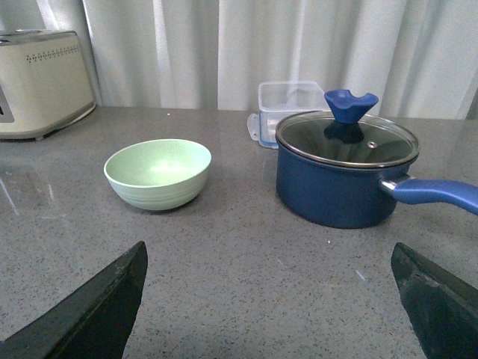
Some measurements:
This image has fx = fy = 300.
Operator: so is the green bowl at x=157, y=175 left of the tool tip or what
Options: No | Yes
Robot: Yes
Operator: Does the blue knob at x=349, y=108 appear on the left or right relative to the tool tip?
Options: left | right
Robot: right
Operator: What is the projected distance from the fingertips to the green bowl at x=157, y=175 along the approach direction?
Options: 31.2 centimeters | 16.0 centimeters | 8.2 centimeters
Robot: 31.2 centimeters
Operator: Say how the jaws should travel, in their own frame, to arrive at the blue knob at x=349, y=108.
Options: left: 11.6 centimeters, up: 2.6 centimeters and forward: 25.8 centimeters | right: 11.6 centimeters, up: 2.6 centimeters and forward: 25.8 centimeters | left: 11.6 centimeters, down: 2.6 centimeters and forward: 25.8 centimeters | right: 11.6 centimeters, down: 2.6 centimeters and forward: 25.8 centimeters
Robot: right: 11.6 centimeters, down: 2.6 centimeters and forward: 25.8 centimeters
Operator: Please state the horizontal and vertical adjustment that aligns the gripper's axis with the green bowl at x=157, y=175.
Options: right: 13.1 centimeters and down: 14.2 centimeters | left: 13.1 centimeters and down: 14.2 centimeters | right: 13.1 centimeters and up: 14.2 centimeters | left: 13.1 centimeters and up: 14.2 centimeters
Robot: left: 13.1 centimeters and down: 14.2 centimeters
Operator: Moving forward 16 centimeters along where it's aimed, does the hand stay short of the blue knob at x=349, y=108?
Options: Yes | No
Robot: Yes
